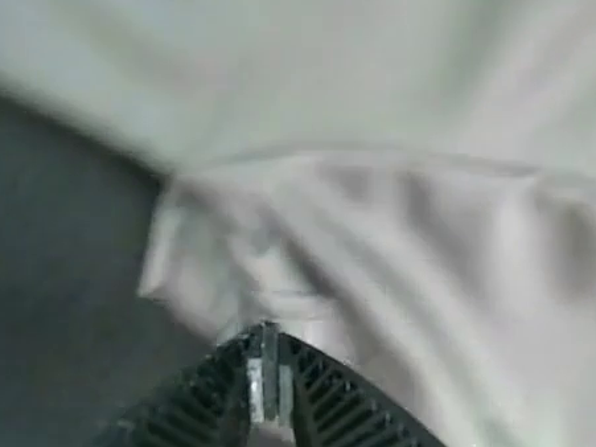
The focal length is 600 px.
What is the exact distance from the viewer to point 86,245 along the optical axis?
0.479 feet

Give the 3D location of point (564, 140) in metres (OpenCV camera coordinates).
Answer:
(0.065, -0.020, 0.149)

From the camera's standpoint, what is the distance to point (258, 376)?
127 millimetres

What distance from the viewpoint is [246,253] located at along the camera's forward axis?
150mm

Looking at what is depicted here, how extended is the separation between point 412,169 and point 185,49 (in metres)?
0.061

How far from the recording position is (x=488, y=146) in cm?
14.9

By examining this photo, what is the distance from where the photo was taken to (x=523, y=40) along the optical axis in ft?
0.470

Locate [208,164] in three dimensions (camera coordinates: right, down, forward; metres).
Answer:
(-0.022, -0.014, 0.145)

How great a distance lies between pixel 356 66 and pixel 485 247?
5.5 cm

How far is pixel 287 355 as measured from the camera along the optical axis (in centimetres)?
12.7

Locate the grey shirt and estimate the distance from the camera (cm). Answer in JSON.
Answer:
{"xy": [447, 246], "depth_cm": 15.2}

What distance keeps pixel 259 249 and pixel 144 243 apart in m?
0.028

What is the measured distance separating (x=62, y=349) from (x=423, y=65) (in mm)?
116

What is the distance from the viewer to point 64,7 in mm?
133

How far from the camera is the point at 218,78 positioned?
14.3 cm
